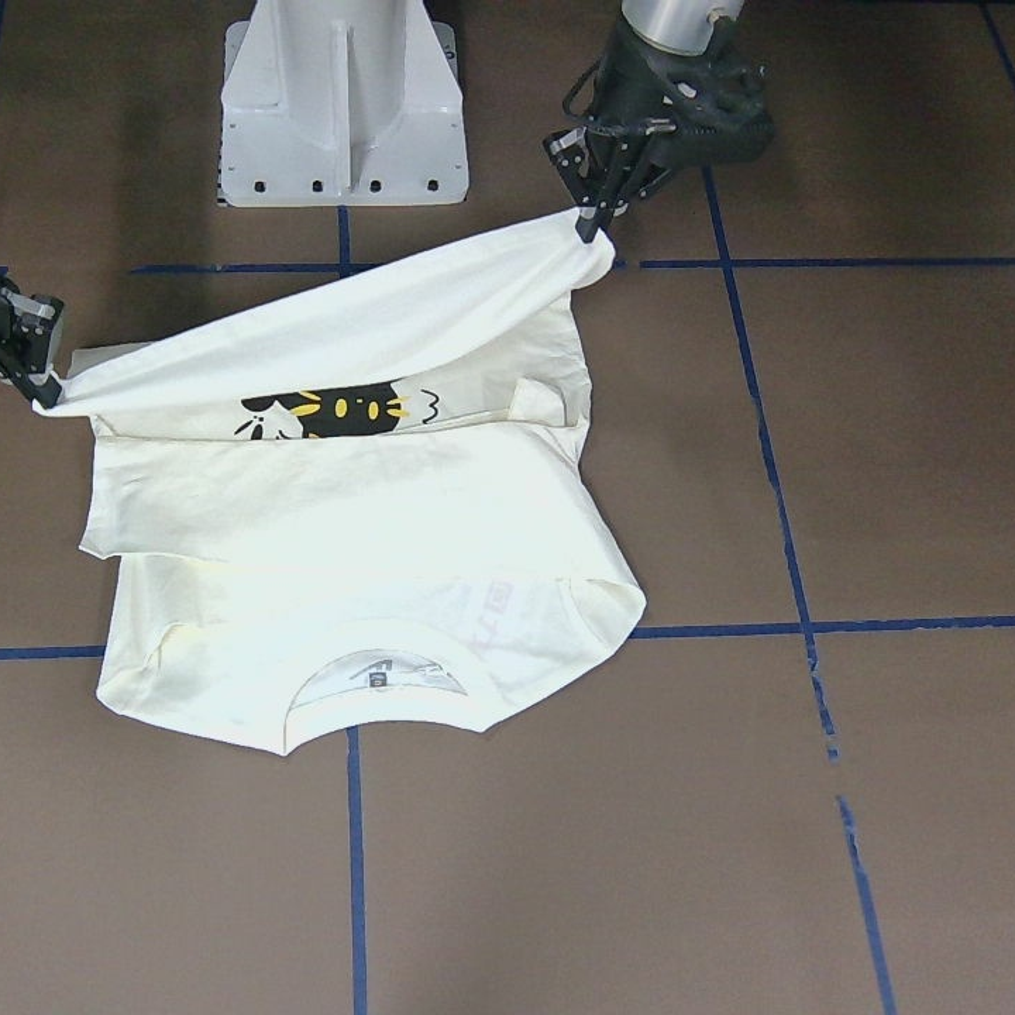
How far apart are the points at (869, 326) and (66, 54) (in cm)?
93.1
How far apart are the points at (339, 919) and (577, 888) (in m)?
0.185
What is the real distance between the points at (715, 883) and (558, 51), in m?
0.914
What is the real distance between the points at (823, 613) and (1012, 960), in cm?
29.7
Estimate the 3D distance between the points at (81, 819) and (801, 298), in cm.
84.6
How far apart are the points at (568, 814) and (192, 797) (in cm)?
30.2
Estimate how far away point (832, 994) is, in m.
0.728
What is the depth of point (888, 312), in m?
1.007
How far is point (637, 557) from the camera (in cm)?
87.5
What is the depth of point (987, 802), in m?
0.799
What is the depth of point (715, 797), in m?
0.790
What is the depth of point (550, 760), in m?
0.800
